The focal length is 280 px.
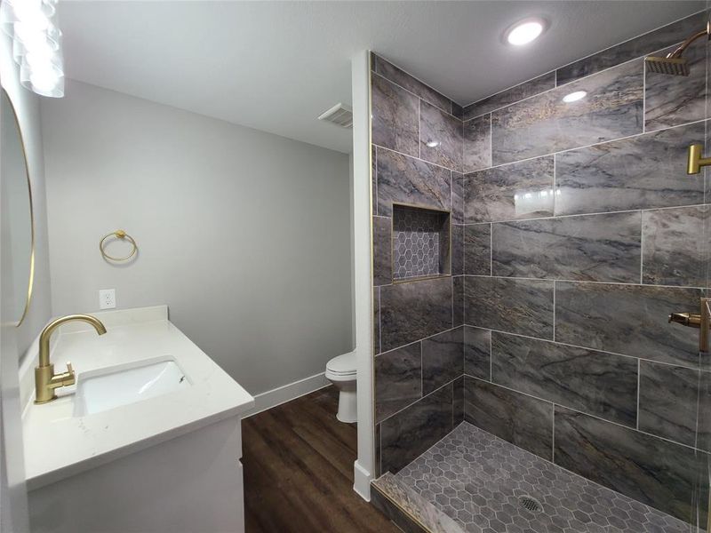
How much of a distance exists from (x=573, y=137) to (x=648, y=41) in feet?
1.54

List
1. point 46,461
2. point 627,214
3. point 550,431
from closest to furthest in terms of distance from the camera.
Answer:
point 46,461
point 627,214
point 550,431

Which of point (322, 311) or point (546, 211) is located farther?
point (322, 311)

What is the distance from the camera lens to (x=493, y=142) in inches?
75.1

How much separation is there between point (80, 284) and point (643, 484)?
324cm

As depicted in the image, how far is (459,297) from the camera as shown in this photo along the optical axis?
2066 millimetres

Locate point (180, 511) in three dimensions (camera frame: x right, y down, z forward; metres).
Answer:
(-0.53, 0.74, 0.85)

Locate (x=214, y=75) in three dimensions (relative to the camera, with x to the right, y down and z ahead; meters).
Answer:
(-0.81, -1.10, 1.63)

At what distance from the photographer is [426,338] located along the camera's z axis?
5.92 feet

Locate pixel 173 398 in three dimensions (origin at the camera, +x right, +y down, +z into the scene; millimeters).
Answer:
(-605, 440, 947)

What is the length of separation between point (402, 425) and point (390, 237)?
110 centimetres

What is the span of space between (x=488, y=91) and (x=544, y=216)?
2.96 feet

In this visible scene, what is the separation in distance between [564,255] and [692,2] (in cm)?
117

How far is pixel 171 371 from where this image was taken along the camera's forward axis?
50.8 inches

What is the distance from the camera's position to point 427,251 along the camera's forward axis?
77.9 inches

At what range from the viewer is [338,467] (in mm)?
1775

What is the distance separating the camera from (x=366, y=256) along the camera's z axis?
152cm

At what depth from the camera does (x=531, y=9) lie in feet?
4.03

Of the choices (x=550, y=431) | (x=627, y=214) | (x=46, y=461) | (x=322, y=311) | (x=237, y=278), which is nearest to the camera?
(x=46, y=461)

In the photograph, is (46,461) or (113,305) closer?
(46,461)

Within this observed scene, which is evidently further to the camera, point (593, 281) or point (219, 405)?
point (593, 281)

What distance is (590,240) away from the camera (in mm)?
1560

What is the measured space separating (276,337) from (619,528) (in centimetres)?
235
